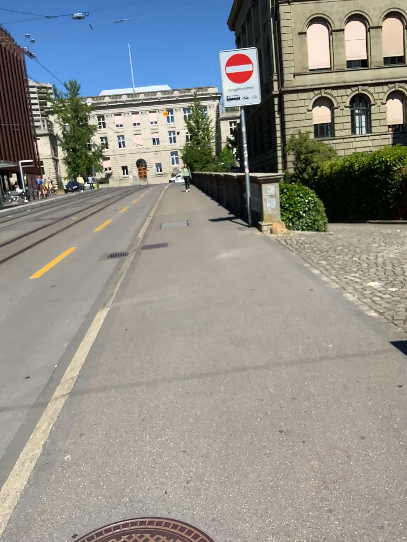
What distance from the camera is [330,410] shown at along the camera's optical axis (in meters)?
2.46

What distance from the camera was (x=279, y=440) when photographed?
2.26 metres

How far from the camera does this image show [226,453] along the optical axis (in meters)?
2.21

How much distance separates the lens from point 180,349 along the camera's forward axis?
353cm

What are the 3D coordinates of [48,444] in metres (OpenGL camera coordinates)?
(-0.85, -0.96, -2.49)

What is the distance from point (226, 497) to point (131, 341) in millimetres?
2041

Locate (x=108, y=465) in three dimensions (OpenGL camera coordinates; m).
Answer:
(-0.47, -0.96, -2.23)

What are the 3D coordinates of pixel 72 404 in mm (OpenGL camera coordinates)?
(-835, -853, -2867)

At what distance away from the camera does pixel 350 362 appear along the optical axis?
3.04 metres

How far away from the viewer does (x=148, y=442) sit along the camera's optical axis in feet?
7.79

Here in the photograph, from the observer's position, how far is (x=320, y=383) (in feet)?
9.10

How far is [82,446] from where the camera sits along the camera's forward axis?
7.91ft

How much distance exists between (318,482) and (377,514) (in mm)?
264

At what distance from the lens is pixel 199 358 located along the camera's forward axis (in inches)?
131

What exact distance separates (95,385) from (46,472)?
0.86 metres

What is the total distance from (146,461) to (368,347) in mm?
1813
